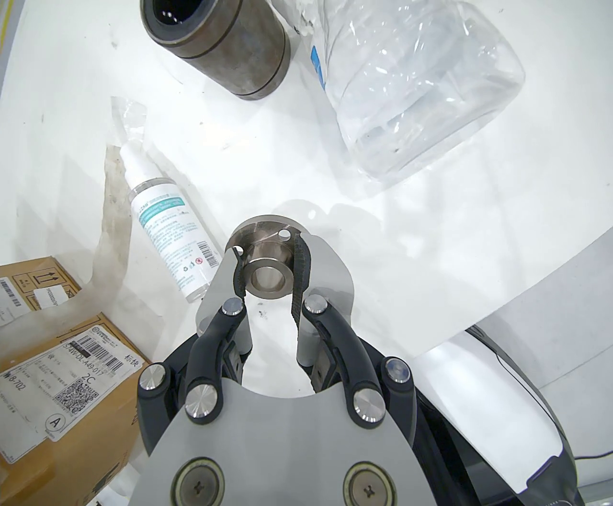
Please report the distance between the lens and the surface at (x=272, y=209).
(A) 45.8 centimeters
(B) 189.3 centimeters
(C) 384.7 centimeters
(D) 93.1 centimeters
A
